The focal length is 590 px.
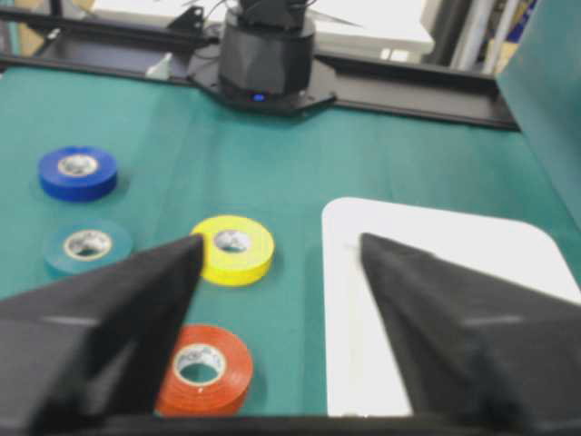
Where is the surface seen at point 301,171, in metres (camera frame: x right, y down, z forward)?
(0.017, -0.063, 0.668)

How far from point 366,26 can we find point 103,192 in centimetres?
87.2

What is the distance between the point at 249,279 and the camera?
0.504 m

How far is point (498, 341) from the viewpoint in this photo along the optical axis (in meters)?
0.081

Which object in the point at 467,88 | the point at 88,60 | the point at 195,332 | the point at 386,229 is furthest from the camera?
the point at 467,88

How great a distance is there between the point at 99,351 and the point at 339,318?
352mm

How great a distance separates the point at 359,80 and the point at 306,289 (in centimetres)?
49.0

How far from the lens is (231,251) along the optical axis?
53.7cm

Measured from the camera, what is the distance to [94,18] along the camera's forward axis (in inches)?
39.18

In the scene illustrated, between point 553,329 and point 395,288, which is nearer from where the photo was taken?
point 553,329

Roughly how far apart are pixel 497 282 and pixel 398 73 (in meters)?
0.881

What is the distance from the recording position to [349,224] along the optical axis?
0.557 meters

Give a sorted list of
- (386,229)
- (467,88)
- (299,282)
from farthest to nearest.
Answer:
(467,88)
(386,229)
(299,282)

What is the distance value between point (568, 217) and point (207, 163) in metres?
0.414

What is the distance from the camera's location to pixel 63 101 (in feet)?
2.345

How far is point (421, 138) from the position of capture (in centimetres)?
77.7

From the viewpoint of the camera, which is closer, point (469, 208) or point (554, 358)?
point (554, 358)

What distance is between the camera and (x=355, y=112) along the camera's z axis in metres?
0.812

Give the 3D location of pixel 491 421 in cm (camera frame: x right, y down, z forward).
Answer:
(2.8, 2.7, 8.1)

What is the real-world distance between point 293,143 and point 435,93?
0.312 metres

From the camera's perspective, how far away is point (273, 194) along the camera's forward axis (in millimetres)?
623

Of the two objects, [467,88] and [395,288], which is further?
[467,88]

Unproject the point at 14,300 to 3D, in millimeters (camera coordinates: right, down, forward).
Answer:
(-45, 12, 97)
